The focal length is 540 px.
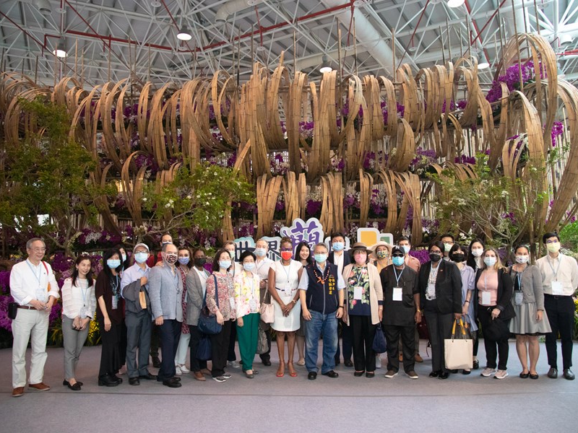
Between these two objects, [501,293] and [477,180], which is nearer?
[501,293]

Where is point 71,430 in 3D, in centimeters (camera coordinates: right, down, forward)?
(-117, 116, 293)

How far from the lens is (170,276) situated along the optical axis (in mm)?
4085

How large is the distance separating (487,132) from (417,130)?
0.83 m

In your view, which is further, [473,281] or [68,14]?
[68,14]

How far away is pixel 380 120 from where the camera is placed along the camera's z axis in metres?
6.53

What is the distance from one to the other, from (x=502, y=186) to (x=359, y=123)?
89.5 inches

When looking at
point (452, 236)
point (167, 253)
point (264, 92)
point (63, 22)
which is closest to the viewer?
point (167, 253)

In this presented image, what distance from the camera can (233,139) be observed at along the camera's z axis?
23.1 feet

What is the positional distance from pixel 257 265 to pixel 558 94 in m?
3.80

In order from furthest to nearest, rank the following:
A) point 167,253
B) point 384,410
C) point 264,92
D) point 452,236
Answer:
point 264,92
point 452,236
point 167,253
point 384,410

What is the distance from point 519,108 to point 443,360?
3777mm

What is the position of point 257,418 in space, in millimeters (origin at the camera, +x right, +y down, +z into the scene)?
(-180, 1165, 3098)

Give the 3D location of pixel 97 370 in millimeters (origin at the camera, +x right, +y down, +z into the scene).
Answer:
(-1584, 1274, 4478)

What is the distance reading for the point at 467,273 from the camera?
4.24 metres

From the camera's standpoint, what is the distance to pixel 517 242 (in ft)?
19.2

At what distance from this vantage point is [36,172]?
530 cm

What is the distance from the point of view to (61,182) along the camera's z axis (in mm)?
5174

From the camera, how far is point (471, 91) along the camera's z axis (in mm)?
6530

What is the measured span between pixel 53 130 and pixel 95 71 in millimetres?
11720

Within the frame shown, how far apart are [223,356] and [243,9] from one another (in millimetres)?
9764

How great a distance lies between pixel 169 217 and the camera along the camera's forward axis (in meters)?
6.00

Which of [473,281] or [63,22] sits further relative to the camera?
[63,22]
